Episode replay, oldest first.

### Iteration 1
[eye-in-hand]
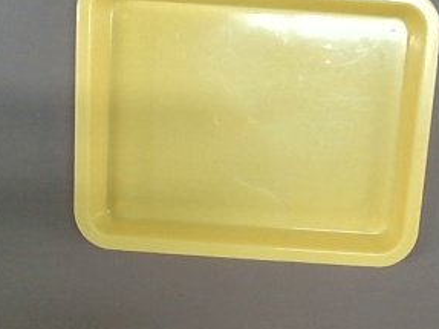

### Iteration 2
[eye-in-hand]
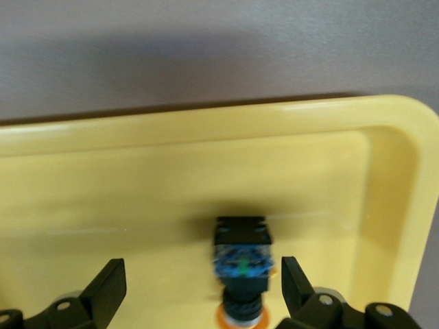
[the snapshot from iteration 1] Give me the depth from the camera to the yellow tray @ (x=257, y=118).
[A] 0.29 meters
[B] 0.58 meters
[B] 0.58 meters
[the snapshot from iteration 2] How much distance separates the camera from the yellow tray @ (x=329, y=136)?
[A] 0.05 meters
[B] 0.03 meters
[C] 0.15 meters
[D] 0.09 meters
[C] 0.15 meters
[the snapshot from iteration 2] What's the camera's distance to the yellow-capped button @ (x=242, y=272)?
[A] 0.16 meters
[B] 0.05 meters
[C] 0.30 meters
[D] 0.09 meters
[A] 0.16 meters
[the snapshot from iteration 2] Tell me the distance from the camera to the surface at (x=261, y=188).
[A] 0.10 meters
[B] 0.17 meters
[B] 0.17 meters
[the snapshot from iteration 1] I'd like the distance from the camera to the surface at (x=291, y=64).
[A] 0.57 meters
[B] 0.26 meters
[A] 0.57 meters
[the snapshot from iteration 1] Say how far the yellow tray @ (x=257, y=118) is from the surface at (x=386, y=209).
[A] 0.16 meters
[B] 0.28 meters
[A] 0.16 meters
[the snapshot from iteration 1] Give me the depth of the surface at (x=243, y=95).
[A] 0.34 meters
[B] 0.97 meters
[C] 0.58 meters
[C] 0.58 meters
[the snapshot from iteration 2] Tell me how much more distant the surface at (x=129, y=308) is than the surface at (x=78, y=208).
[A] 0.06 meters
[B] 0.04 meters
[B] 0.04 meters
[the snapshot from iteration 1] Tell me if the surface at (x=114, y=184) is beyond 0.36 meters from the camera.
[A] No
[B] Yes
[B] Yes
